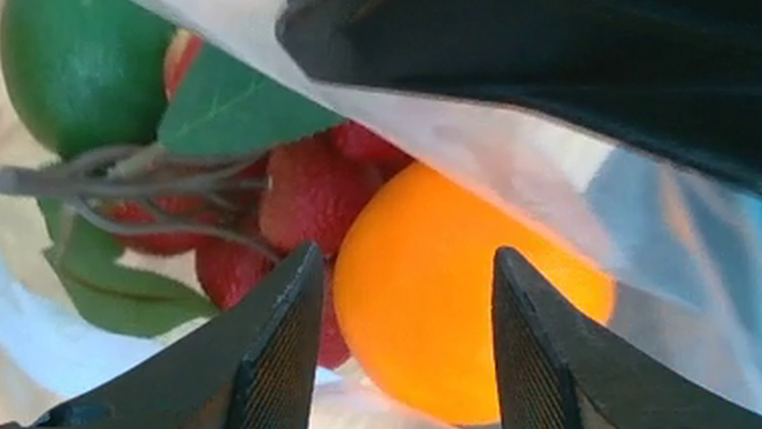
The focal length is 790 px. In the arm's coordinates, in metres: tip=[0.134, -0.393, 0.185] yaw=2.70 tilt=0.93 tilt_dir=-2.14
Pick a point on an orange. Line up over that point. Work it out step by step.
Orange: pixel (413, 268)
Going straight down, the gripper lands at: (336, 238)
Error right in the picture ≈ 0.008 m
Error up in the picture ≈ -0.002 m
Picture right, in the arm's axes = (cos(yaw), sin(yaw)) = (cos(2.70), sin(2.70)) = (-0.904, 0.427)
Picture up, in the arm's axes = (-sin(yaw), cos(yaw)) = (-0.427, -0.904)
Move = error right × picture right + error up × picture up = 0.008 × (-0.904, 0.427) + (-0.002) × (-0.427, -0.904) = (-0.006, 0.005) m
New position = tip + move = (0.134, -0.393) + (-0.006, 0.005) = (0.128, -0.388) m
Distance to move = √((-0.006)² + 0.005²) = 0.008 m
Lined up already (within 0.02 m)? 0.008 < 0.02, so yes
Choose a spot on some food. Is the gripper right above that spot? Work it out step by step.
Food: pixel (320, 189)
Going straight down, the gripper lands at: (336, 238)
Error right in the picture ≈ -0.013 m
Error up in the picture ≈ 0.017 m
Picture right, in the arm's axes = (cos(yaw), sin(yaw)) = (cos(2.70), sin(2.70)) = (-0.904, 0.427)
Picture up, in the arm's axes = (-sin(yaw), cos(yaw)) = (-0.427, -0.904)
Move = error right × picture right + error up × picture up = -0.013 × (-0.904, 0.427) + 0.017 × (-0.427, -0.904) = (0.004, -0.021) m
New position = tip + move = (0.134, -0.393) + (0.004, -0.021) = (0.138, -0.414) m
Distance to move = √(0.004² + (-0.021)²) = 0.021 m
Lined up (within 0.02 m)? 0.021 ≥ 0.02, so no
